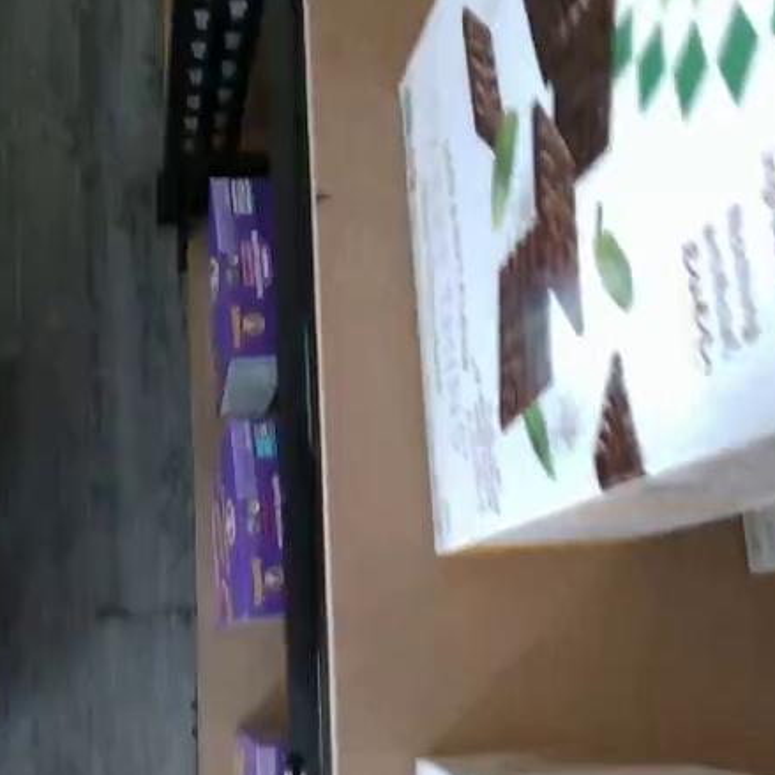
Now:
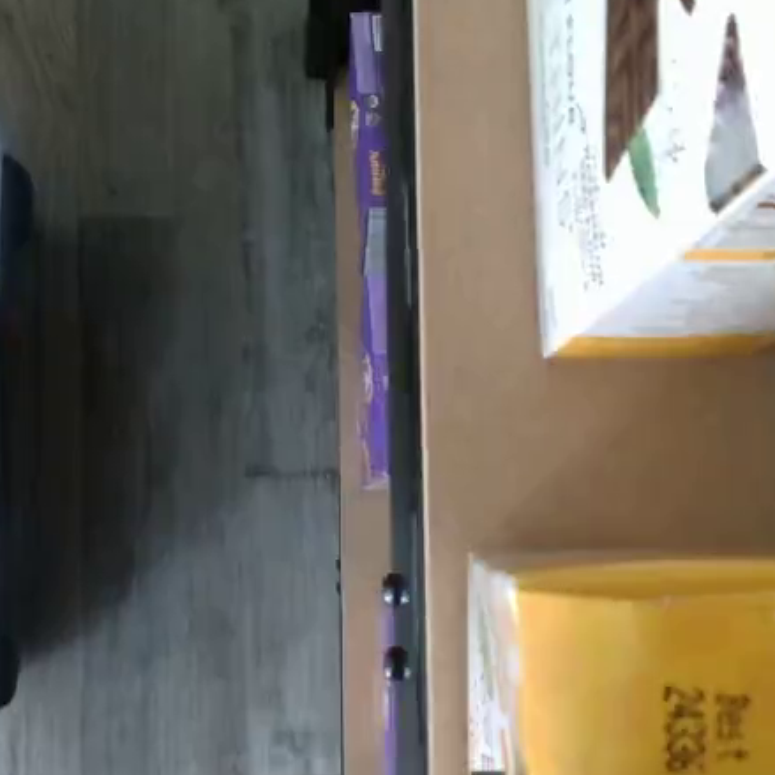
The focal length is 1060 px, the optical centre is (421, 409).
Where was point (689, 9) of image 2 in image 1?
[578, 331]
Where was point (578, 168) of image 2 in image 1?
[472, 409]
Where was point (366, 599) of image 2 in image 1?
[227, 744]
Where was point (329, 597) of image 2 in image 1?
[184, 740]
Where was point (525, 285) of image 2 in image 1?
[420, 489]
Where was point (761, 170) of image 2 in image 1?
[643, 473]
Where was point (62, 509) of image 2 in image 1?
out of view
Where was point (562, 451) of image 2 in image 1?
[458, 638]
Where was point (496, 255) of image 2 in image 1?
[395, 463]
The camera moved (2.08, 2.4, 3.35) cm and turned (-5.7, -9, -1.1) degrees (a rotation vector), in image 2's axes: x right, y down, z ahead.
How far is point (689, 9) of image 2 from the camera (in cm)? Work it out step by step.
Match in image 1: (578, 331)
Lens distortion: small
Corrected for the turn = (578, 331) rotated by (5.7, 9, 1.1) degrees = (760, 224)
Shift in y = 224 - 9 = 215 px
Pixels from centre = 224 - 409 = -185 px
Depth = (focal length * move down - pixels from centre * move ahead) / shift = (1060 * 2.4 - (-185) * 3.35) / 215 = (2544 - (-619.75)) / 215 = 3163.75 / 215 = 14.7 cm
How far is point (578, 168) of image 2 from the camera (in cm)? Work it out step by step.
Match in image 1: (472, 409)
Lens distortion: small
Corrected for the turn = (472, 409) rotated by (5.7, 9, 1.1) degrees = (643, 305)
Shift in y = 305 - 168 = 137 px
Pixels from centre = 305 - 409 = -104 px
Depth = (focal length * move down - pixels from centre * move ahead) / shift = (1060 * 2.4 - (-104) * 3.35) / 137 = (2544 - (-348.4)) / 137 = 2892.4 / 137 = 21.1 cm
